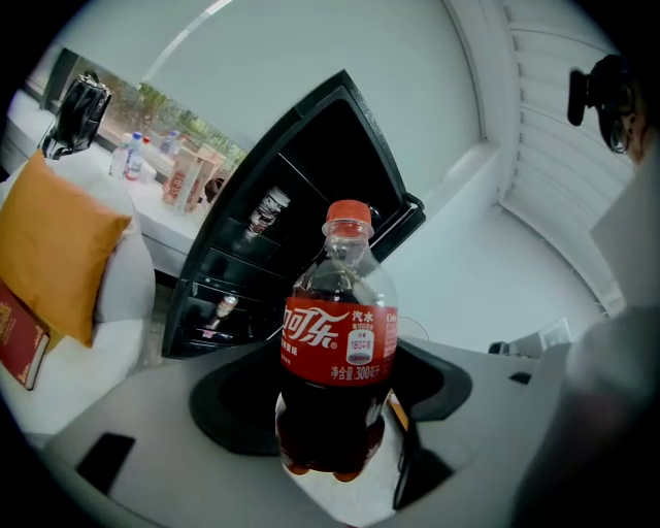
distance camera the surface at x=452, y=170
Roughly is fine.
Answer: 108 cm
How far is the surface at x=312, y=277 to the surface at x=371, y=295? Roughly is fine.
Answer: 3 cm
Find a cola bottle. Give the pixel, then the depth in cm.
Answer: x=337, y=352, 7 cm
